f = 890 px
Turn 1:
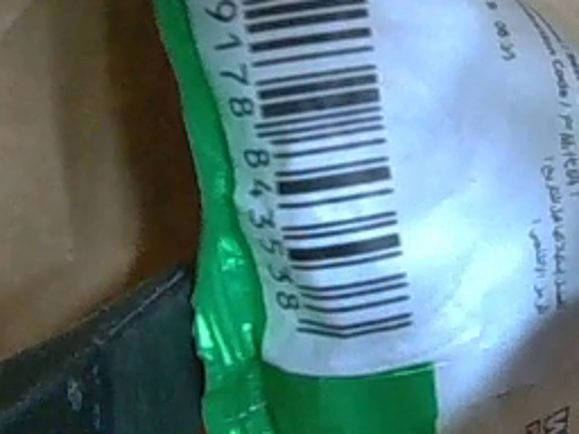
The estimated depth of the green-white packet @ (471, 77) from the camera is 12.9 centimetres.
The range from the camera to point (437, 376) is 13.7 centimetres.
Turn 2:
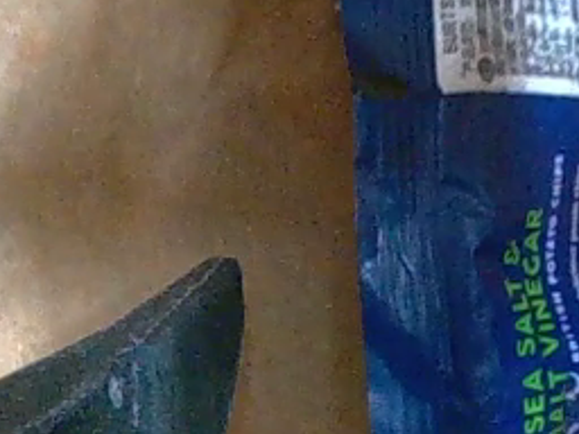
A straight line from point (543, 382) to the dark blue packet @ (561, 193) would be 3.0 centimetres long.
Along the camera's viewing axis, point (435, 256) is 13.3 centimetres out.
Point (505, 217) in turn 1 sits 13.3 centimetres from the camera.
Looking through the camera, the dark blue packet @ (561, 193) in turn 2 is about 13.9 centimetres away.
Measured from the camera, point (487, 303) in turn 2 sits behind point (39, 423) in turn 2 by 4.7 centimetres.
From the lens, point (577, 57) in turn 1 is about 13.9 centimetres away.
